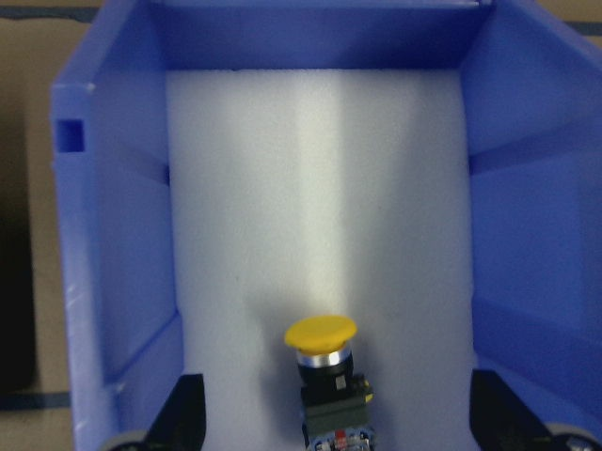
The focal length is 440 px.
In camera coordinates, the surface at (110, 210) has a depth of 15.0 centimeters.
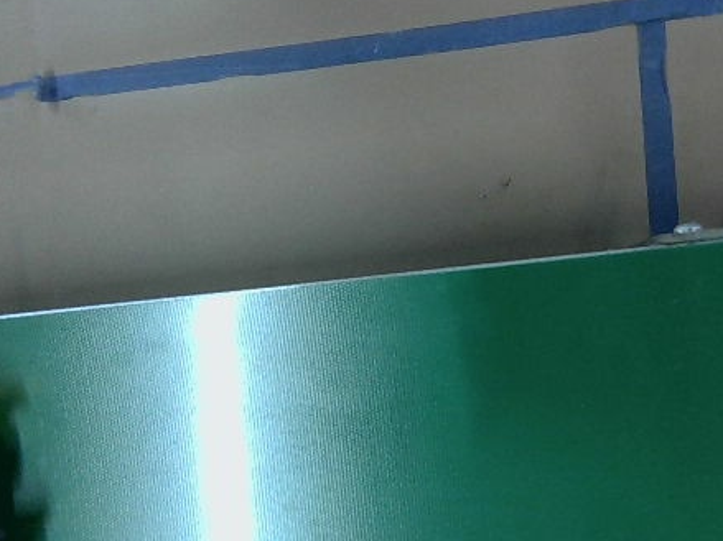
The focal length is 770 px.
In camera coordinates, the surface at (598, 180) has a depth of 27.6 centimeters.
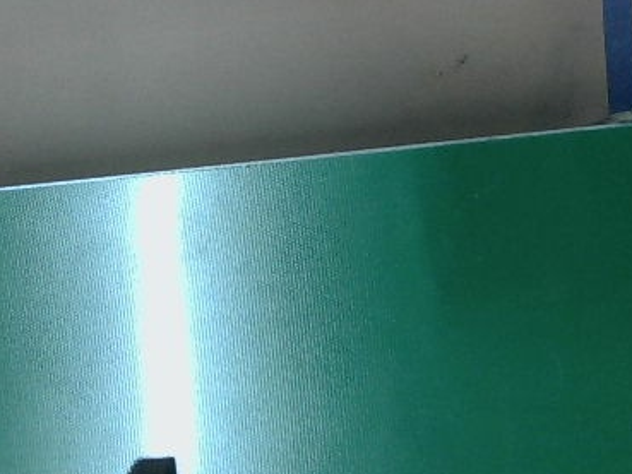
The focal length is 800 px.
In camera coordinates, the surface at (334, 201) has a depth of 22.7 centimeters.
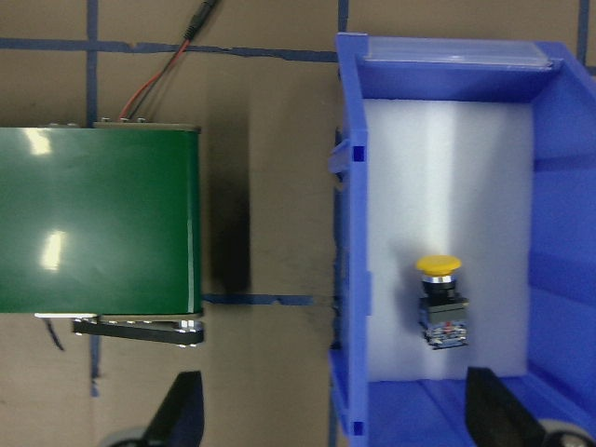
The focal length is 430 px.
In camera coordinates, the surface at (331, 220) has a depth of 42.9 centimeters.
